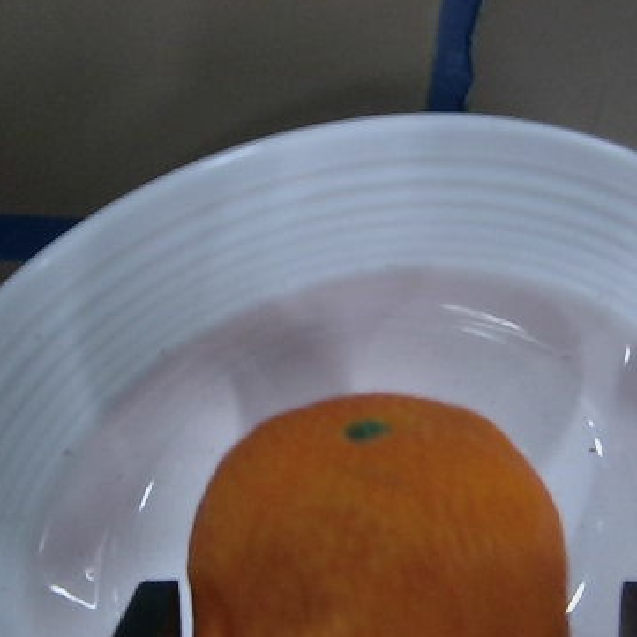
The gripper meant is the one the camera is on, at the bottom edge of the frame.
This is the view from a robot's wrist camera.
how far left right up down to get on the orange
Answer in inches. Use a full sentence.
Along its own axes, the gripper should go toward the orange by 0.2 inches left and 0.9 inches up.
